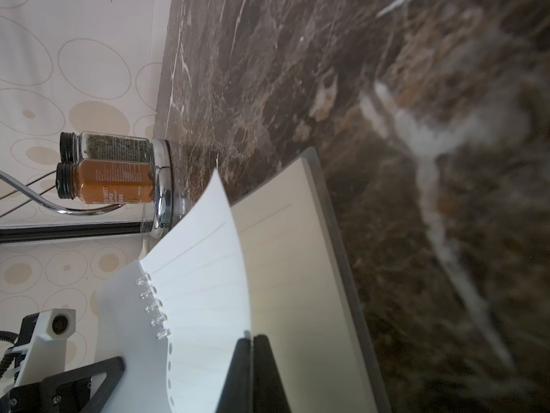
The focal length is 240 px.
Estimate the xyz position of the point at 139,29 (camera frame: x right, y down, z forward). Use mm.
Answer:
(-210, -254, 360)

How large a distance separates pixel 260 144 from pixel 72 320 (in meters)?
0.32

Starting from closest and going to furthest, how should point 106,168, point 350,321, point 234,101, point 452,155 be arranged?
point 452,155 < point 350,321 < point 234,101 < point 106,168

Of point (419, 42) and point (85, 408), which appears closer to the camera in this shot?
point (419, 42)

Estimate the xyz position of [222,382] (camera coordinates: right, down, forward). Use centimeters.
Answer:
(-3.1, 9.6, 14.0)

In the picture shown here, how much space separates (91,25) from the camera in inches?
13.29

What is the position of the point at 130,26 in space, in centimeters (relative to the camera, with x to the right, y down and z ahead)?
(-22.1, -25.5, 35.4)

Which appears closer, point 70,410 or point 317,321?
point 317,321

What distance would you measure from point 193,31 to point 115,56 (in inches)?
9.99

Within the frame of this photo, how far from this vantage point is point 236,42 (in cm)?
15.2

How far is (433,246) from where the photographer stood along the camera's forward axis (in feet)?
0.21

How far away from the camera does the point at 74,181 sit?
0.897 feet

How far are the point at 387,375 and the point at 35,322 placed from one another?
361 mm

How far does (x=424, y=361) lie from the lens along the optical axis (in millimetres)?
66

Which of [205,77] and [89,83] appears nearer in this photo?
[205,77]

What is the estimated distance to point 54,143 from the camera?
1.552 feet

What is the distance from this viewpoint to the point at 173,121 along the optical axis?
0.31 metres

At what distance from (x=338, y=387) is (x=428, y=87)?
0.09 metres

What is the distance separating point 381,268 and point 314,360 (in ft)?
0.16

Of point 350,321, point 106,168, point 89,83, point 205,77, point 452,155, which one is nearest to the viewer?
point 452,155

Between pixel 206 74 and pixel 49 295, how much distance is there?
81.9 centimetres

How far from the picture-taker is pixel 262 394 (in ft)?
0.21

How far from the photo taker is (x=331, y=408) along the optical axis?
90 millimetres
